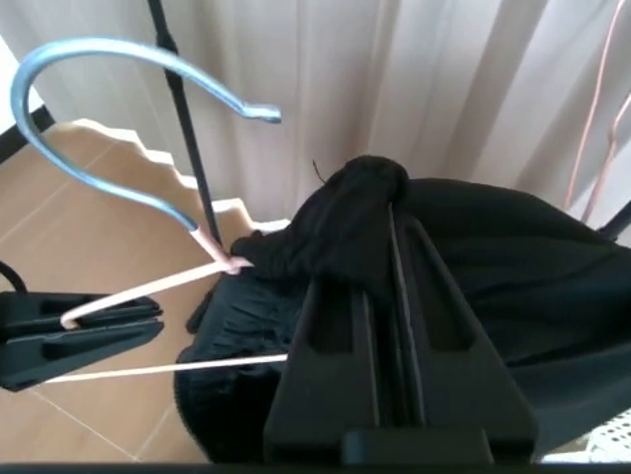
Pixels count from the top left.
**I need to know which is nearer the camera, the surface at <579, 186> or the surface at <275, 219>.**
the surface at <579, 186>

**Depth ordering question: the surface at <395, 83> in front of the surface at <563, 98> relative to the camera? Answer yes or no.**
no

**Determine whether the surface at <592, 144> is located at a distance greater than 34 centimetres from the camera. Answer yes or no.**
yes

**Of the surface at <300, 102> and the surface at <568, 190>, which has the smaller depth?**
the surface at <568, 190>

**So how far is the surface at <568, 190> from the surface at <592, 144> in cm?**
around 11.2 centimetres

**How far is the surface at <395, 83> to the surface at <579, 186> in cm?**
around 38.5 centimetres

